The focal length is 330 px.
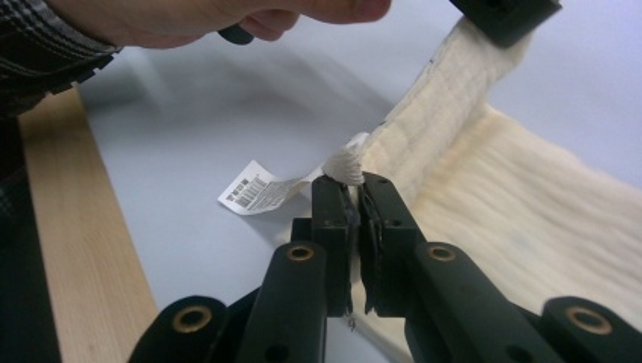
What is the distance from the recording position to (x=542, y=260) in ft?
0.494

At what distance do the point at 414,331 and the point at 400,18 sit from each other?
255 mm

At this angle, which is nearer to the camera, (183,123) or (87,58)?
(87,58)

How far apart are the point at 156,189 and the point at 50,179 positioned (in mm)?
72

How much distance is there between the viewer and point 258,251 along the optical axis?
16.0 centimetres

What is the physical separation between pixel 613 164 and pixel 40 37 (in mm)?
292

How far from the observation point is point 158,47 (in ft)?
0.558

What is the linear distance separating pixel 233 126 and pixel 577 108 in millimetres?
212

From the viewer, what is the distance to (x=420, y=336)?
6.8 centimetres

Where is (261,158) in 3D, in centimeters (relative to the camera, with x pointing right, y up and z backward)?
(-3.4, 1.3, -19.2)

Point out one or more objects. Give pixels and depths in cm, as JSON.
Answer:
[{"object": "barcode tag", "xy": [253, 191], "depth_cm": 18.0}]

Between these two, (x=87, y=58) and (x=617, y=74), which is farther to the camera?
(x=617, y=74)

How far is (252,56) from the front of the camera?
0.802 feet

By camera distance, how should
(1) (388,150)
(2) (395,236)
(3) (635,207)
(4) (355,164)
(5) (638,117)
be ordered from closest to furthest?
(2) (395,236) → (4) (355,164) → (1) (388,150) → (3) (635,207) → (5) (638,117)

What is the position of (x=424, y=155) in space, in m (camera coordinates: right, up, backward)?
(0.046, 0.012, -0.146)

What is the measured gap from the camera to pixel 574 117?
0.196 meters

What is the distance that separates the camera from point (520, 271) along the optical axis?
14.8 centimetres

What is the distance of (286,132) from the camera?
202 millimetres
